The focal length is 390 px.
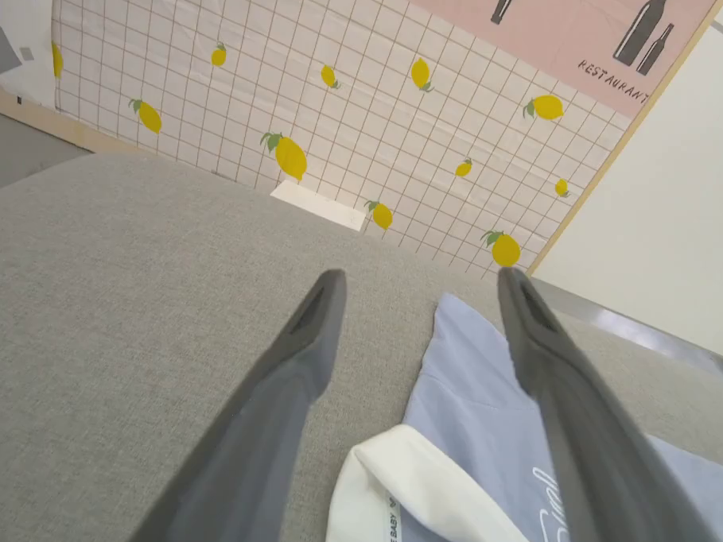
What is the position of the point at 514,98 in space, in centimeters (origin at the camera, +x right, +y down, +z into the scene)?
(32.9, -37.3, 78.9)

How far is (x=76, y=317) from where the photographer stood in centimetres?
26.9

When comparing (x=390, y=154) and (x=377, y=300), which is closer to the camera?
(x=377, y=300)

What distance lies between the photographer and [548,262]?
118.3cm

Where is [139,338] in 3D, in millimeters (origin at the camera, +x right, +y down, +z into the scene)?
(-143, 43, 269)

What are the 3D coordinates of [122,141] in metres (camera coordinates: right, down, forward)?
(-0.595, -0.328, 1.016)

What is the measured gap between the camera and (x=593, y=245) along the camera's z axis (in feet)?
3.684

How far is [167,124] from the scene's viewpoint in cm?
97.1

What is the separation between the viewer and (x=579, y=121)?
789mm

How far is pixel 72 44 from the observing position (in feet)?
2.954

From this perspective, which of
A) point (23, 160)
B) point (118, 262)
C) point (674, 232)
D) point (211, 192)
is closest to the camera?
point (118, 262)

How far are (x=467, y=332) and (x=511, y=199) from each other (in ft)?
2.114

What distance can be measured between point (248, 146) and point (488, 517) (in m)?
0.932

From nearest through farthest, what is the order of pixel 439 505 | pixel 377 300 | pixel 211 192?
pixel 439 505
pixel 377 300
pixel 211 192

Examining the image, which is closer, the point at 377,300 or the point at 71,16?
the point at 377,300

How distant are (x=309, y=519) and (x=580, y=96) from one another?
894 millimetres

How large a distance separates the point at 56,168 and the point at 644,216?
1310mm

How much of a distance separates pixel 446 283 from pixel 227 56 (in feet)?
2.419

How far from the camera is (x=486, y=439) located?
284 mm

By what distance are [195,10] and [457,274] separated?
0.790m

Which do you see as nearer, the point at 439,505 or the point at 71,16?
the point at 439,505

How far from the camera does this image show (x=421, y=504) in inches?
8.66

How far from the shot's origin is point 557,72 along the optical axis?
0.746 metres
